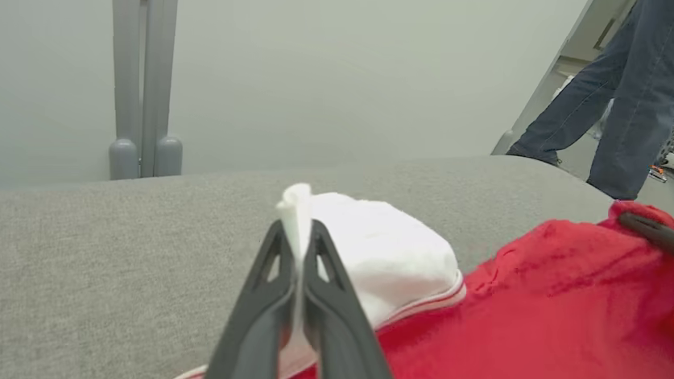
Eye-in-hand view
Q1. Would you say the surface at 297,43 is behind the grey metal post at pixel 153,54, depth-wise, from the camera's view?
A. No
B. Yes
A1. B

